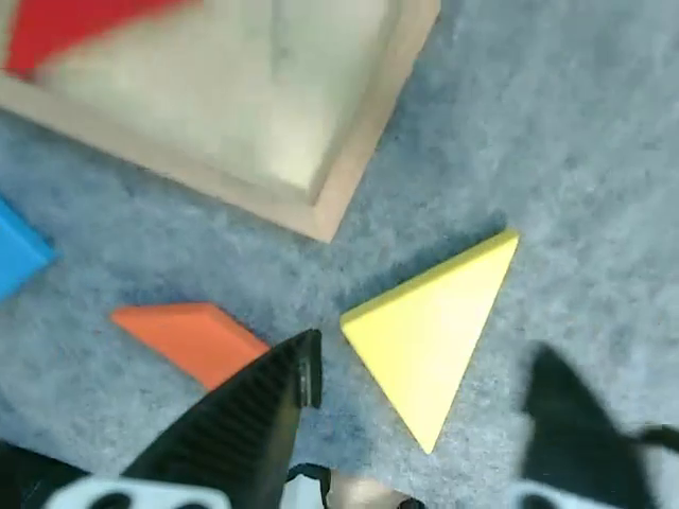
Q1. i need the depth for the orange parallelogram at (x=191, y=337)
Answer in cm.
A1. 17.1cm

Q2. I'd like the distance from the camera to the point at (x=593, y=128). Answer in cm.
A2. 15.3cm

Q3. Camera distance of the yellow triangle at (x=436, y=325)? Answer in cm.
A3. 16.7cm

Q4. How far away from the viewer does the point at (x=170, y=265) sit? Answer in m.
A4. 0.171m

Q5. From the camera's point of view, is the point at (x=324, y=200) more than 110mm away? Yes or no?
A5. yes

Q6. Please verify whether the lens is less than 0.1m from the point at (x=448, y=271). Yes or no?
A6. no

